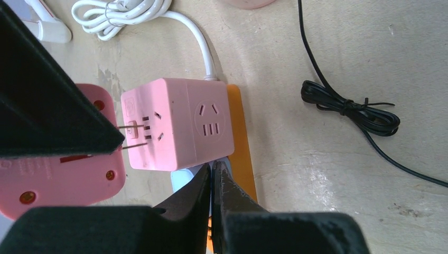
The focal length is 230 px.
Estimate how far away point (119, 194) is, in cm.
40.3
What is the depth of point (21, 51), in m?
0.094
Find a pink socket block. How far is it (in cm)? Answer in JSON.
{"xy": [178, 107], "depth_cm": 14.1}
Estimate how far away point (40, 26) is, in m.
0.388
